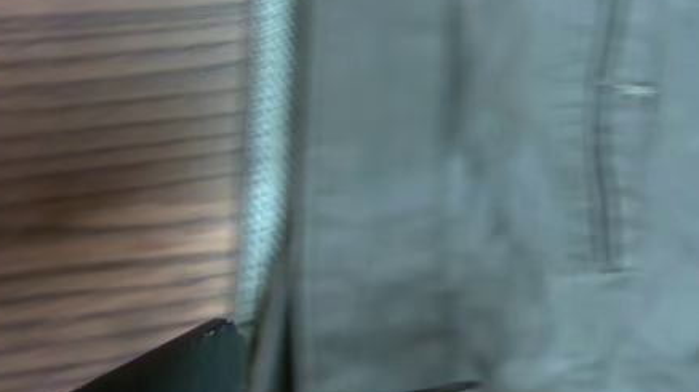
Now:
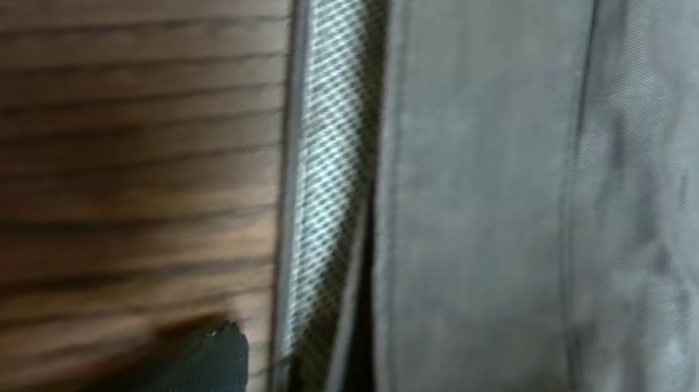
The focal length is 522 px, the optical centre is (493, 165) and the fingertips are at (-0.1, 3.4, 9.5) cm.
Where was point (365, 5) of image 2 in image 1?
[290, 79]
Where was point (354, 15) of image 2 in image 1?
[283, 85]
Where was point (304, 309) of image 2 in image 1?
[253, 288]
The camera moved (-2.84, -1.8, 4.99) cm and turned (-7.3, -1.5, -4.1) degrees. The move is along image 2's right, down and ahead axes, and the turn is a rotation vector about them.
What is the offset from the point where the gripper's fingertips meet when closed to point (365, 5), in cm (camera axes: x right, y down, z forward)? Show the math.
Same point in image 1: (290, 79)
Lens distortion: small
Corrected for the turn = (290, 79) rotated by (7.3, 1.5, 4.1) degrees = (309, -4)
Parallax in x = 309 − 365 = -56 px
Pixels from centre = 309 − 493 = -184 px
Depth = (focal length × move right − pixels from centre × move ahead) / parallax = (522 × (-2.84) − (-184) × 4.99) / (-56) = (-1482.48 − (-918.16)) / (-56) = -564.32 / (-56) = 10.1 cm
Right of the camera = (x − centre x) × depth / focal length = (365 − 493) × 10.1 / 522 = -2.5 cm
Down from the camera = (y − centre y) × depth / focal length = (5 − 165) × 10.1 / 522 = -3.1 cm
From the fingertips = (right, down, depth) − fingertips = (-2.5, -3.1, 10.1) − (-0.1, 3.4, 9.5) = (-2.4, -6.5, 0.6) cm
Between the fingers? no
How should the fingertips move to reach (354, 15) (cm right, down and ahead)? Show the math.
Same point in image 1: (283, 85)
Lens distortion: small
Corrected for the turn = (283, 85) rotated by (7.3, 1.5, 4.1) degrees = (301, 2)
Parallax in x = 301 − 354 = -53 px
Pixels from centre = 301 − 493 = -192 px
Depth = (focal length × move right − pixels from centre × move ahead) / parallax = (522 × (-2.84) − (-192) × 4.99) / (-53) = (-1482.48 − (-958.08)) / (-53) = -524.4 / (-53) = 9.9 cm
Right of the camera = (x − centre x) × depth / focal length = (354 − 493) × 9.9 / 522 = -2.6 cm
Down from the camera = (y − centre y) × depth / focal length = (15 − 165) × 9.9 / 522 = -2.8 cm
From the fingertips = (right, down, depth) − fingertips = (-2.6, -2.8, 9.9) − (-0.1, 3.4, 9.5) = (-2.5, -6.2, 0.4) cm
Between the fingers? no
